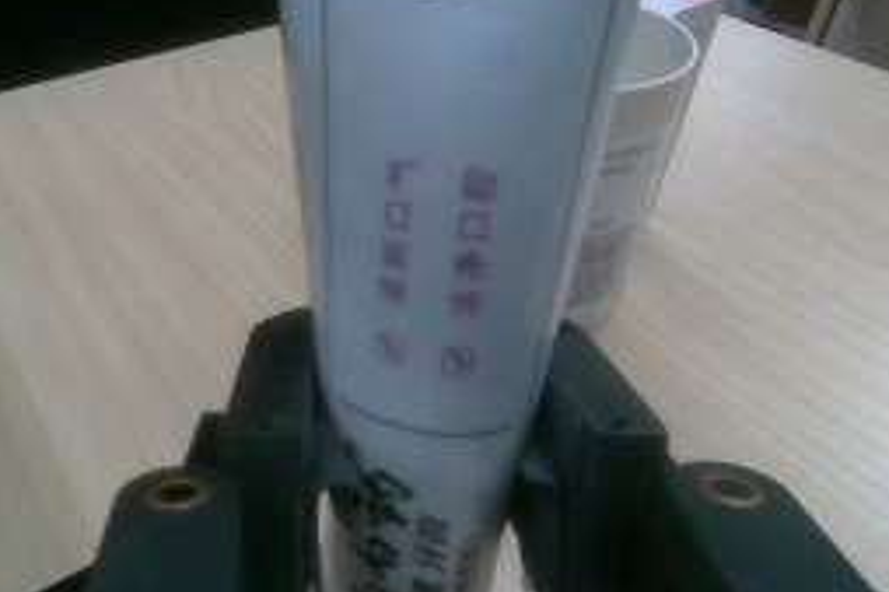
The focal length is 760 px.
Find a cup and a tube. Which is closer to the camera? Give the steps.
Cup: at (628, 190), depth ≈ 22.6 cm
Tube: at (460, 1), depth ≈ 4.7 cm
Compare the depths: 4.7 < 22.6
Answer: tube
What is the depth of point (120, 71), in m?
0.431
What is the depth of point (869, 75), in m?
0.431
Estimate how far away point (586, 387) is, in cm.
7.6
